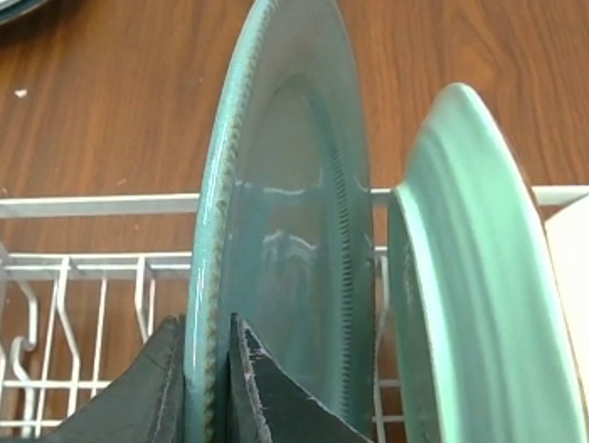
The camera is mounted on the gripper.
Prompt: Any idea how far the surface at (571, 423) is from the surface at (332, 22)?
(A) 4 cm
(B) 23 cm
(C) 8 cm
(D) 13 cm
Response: D

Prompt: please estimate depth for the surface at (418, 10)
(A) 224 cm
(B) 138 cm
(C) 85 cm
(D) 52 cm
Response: D

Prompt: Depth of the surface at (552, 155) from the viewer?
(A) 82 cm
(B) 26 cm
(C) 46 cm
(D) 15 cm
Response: C

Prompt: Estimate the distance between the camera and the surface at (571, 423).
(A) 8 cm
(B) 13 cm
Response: B

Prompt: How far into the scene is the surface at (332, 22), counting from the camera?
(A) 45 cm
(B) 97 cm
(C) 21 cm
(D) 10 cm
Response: C

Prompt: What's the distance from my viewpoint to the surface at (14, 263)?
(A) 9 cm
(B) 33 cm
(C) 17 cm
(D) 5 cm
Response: B

